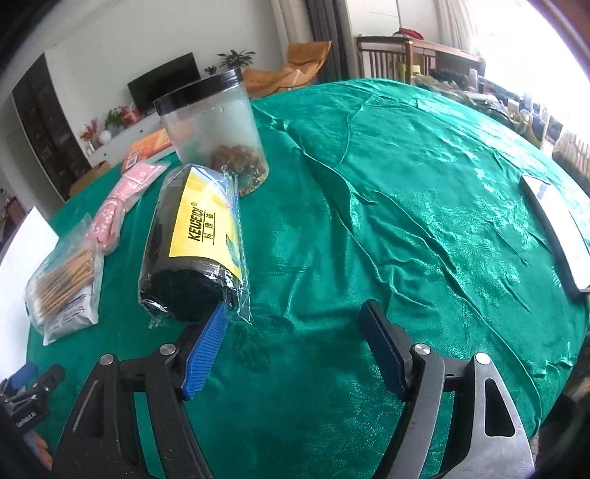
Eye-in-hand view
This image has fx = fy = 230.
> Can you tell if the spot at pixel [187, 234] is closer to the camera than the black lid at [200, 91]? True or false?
true
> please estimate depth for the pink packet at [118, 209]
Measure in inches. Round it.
Roughly 8 in.
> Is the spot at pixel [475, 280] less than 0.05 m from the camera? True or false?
false
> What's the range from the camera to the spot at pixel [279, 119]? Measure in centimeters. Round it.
The camera is 35 cm from the spot at pixel [279, 119].
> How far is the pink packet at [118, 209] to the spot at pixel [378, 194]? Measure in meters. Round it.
Straight line: 0.28 m.
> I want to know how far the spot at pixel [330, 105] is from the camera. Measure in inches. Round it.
Maybe 14 in.
